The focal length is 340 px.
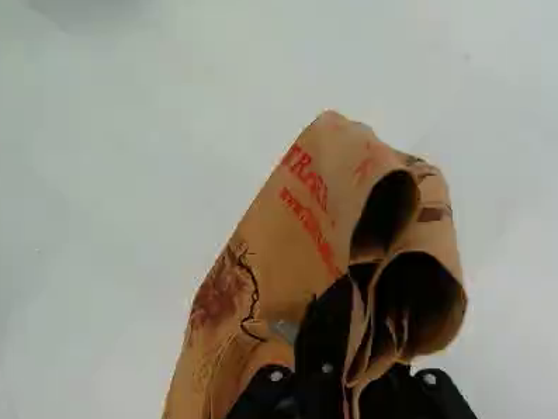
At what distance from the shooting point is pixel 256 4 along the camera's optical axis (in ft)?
3.27

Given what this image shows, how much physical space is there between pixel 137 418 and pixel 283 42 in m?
1.11

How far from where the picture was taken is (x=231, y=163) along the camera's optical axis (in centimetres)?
97.9

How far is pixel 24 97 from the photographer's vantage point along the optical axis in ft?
3.63

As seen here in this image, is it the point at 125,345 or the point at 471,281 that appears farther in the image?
the point at 125,345

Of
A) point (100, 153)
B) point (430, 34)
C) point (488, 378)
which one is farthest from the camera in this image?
point (100, 153)

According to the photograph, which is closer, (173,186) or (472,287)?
(472,287)

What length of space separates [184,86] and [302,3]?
15.60 inches

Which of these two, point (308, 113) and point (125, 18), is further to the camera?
point (125, 18)

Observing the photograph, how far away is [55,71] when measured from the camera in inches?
43.08

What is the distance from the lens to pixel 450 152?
859mm

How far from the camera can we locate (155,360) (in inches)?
38.67

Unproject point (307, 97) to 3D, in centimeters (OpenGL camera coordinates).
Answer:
(8.0, 30.7, -95.0)

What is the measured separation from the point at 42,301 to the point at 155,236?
36.1 cm

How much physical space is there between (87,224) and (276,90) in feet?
2.07

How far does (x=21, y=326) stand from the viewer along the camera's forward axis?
1.06 meters

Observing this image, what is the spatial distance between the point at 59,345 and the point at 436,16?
4.526ft

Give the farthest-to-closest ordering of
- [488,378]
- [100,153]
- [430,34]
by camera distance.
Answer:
[100,153]
[430,34]
[488,378]

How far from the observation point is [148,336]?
0.99 meters

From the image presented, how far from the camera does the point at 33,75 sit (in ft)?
3.63

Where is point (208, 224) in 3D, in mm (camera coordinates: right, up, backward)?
(-185, -41, -980)

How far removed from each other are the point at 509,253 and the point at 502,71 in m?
0.51

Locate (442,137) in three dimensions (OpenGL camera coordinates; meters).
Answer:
(0.443, 0.203, -0.867)
